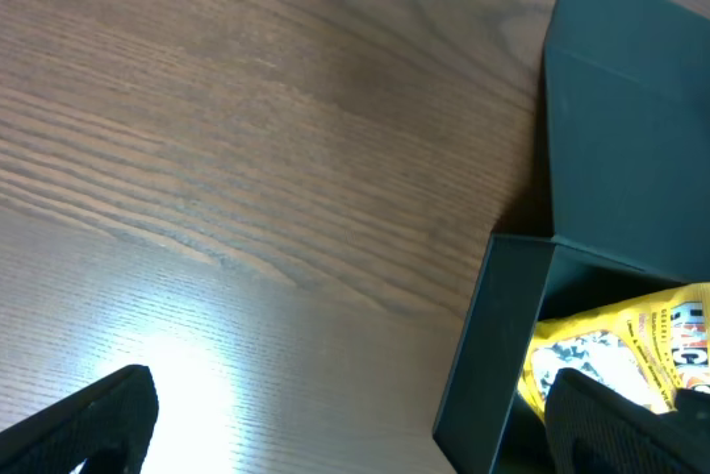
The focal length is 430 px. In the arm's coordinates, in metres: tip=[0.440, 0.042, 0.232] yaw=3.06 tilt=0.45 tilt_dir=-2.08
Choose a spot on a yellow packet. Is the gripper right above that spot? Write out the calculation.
Yellow packet: pixel (662, 342)
Where the gripper would land: (283, 266)
Error right in the picture ≈ 0.276 m
Error up in the picture ≈ -0.052 m
Picture right, in the arm's axes = (cos(yaw), sin(yaw)) = (cos(3.06), sin(3.06)) = (-0.997, 0.082)
Picture up, in the arm's axes = (-sin(yaw), cos(yaw)) = (-0.082, -0.997)
Move = error right × picture right + error up × picture up = 0.276 × (-0.997, 0.082) + (-0.052) × (-0.082, -0.997) = (-0.271, 0.074) m
New position = tip + move = (0.440, 0.042) + (-0.271, 0.074) = (0.169, 0.116) m
Length of the move = √((-0.271)² + 0.074²) = 0.281 m
Lined up (within 0.02 m)? 0.281 ≥ 0.02, so no
